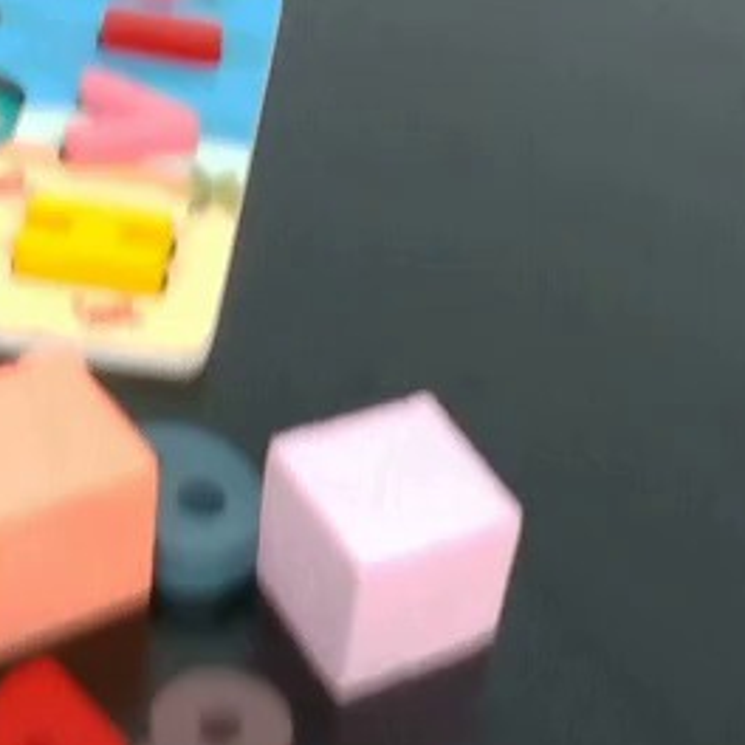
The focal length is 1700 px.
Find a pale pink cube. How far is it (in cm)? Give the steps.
Pixel: (390, 540)
Opposite edges: (342, 416), (435, 667)
Span in pixels = √((435 - 342)² + (667 - 416)²) = 268 px
Actual span ≈ 5.1 cm
Depth = focal length × actual span / span in pixels = 1700 × 5.1 / 268 = 32.4 cm
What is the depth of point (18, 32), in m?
0.463
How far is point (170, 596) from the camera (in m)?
0.323
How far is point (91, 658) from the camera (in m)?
0.310
